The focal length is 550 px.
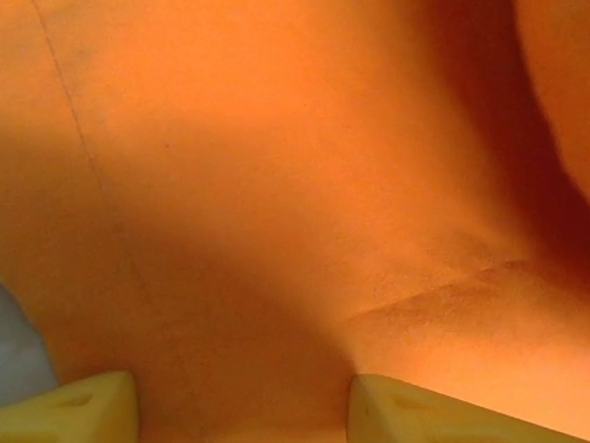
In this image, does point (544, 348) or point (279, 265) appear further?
point (544, 348)

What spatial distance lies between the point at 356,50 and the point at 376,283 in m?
0.045

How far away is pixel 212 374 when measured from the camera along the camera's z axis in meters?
0.094

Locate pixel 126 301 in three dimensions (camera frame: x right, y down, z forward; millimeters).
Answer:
(-27, 13, 86)

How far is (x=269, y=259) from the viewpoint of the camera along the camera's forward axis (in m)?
0.098

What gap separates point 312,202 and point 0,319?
0.057 metres

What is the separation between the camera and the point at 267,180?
0.098m

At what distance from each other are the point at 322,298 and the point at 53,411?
0.050m

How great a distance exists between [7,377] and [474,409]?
0.071m

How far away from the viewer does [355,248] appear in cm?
10.7

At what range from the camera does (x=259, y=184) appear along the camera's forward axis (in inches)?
3.82

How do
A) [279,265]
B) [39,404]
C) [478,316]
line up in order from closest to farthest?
[39,404] < [279,265] < [478,316]

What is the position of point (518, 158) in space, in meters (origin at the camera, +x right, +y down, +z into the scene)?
(0.050, -0.014, 0.127)

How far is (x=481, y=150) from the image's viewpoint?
0.402ft

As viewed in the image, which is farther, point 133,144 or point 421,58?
point 421,58

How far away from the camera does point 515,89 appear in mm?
123

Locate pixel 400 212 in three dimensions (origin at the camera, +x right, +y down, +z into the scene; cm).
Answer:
(2.1, -0.2, 11.2)

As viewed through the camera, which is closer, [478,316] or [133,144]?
[133,144]

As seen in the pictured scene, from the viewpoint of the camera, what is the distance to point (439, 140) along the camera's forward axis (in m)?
0.117

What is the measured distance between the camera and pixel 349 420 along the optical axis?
0.098m

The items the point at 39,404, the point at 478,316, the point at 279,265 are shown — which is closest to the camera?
the point at 39,404

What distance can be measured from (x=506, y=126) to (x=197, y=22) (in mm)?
73
